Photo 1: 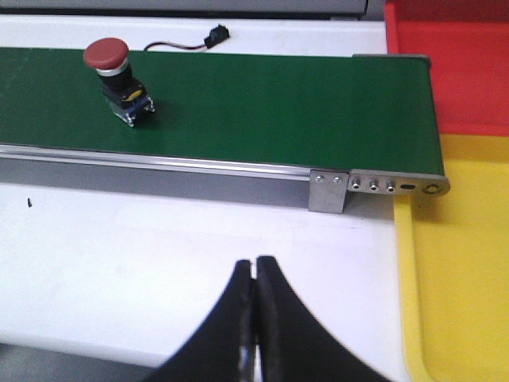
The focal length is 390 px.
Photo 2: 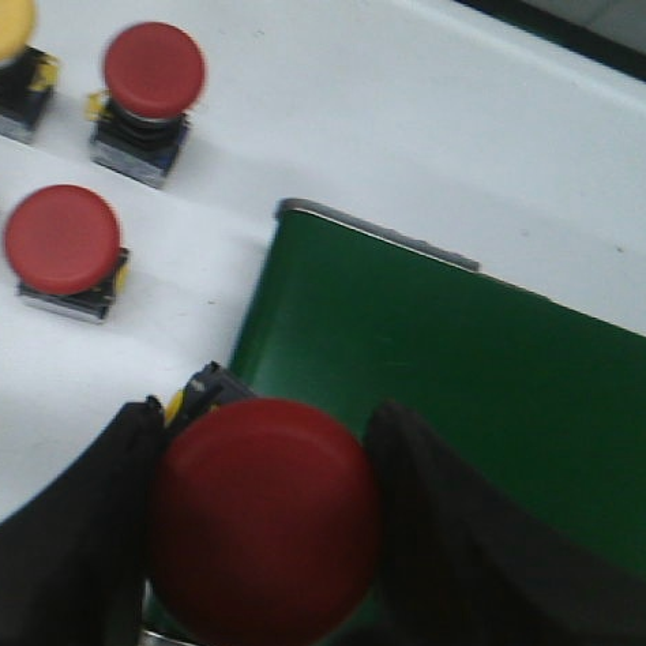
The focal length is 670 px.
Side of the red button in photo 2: left.
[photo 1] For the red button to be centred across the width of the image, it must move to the right.
